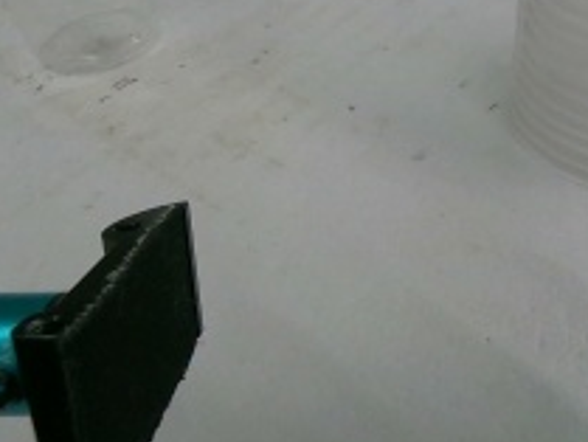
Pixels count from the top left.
> If you measured from the camera, would pixel (x=125, y=26) or pixel (x=336, y=370) be closer?
Going with pixel (x=336, y=370).
> How far do you reckon pixel (x=32, y=288) is from pixel (x=533, y=108) (cm)? No need to be exact.
About 14 cm apart.
> Checking: how far is pixel (x=32, y=288) from my camera right now (cm)? No need to be exact.
Roughly 16 cm.
> please estimate depth for pixel (x=533, y=108)
Measure in cm. No need to be exact.
Its depth is about 16 cm.
> Roughly how far is pixel (x=319, y=254) from pixel (x=125, y=26) in the actual scene (cm)? No need to be exact.
Estimated: 12 cm.
